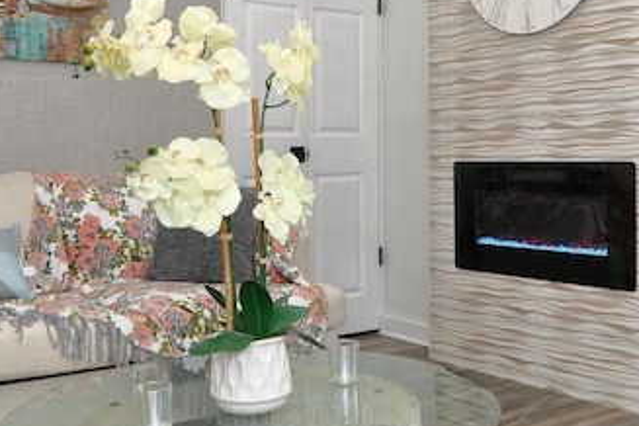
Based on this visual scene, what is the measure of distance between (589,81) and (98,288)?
2132 mm

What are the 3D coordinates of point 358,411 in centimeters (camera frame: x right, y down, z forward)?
(8, 42, 185)

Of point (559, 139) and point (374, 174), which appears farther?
point (374, 174)

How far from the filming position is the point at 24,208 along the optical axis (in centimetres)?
349

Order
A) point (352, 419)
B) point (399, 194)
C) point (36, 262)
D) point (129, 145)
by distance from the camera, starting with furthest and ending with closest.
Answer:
point (399, 194) > point (129, 145) > point (36, 262) > point (352, 419)

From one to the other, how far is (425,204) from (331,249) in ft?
1.86

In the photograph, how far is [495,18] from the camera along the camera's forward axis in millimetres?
3950

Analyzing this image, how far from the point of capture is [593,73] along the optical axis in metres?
3.54

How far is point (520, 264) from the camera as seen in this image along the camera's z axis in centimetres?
394

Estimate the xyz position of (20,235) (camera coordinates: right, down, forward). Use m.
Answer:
(-1.13, 0.08, 3.37)

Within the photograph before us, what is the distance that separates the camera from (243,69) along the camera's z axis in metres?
1.62

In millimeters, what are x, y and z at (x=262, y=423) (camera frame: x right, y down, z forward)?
(-112, 419, 1773)

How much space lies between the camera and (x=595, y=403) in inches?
141

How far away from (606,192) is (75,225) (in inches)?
84.9

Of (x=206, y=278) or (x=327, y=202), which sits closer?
(x=206, y=278)

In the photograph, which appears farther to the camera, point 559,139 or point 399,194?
point 399,194

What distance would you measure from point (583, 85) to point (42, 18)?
233 centimetres

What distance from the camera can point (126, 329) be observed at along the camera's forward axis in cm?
292

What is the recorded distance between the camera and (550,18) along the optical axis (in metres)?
3.69

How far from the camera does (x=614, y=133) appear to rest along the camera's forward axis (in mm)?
3471

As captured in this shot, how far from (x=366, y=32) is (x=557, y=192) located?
1.65 m

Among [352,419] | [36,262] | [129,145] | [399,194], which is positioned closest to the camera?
[352,419]

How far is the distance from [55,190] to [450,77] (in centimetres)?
193
